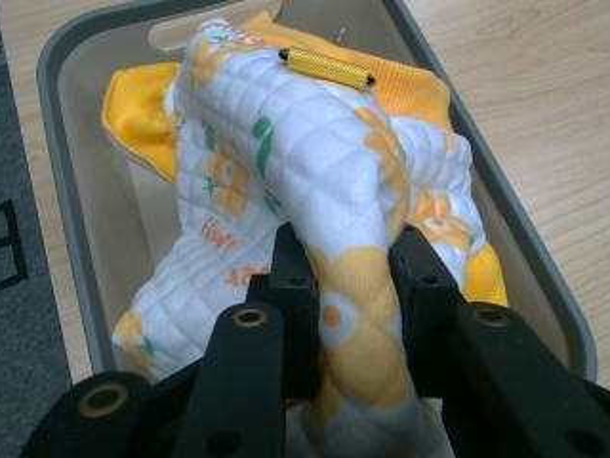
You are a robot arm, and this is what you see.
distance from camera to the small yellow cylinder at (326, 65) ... 4.3 inches
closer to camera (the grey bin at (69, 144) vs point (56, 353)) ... The grey bin at (69, 144)
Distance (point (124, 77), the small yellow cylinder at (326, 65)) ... 4.7 inches
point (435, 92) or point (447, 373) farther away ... Point (435, 92)
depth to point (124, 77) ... 7.3 inches
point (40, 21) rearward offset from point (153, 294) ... 7.9 inches
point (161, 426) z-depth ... 2.5 inches
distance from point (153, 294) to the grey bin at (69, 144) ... 4.7 inches
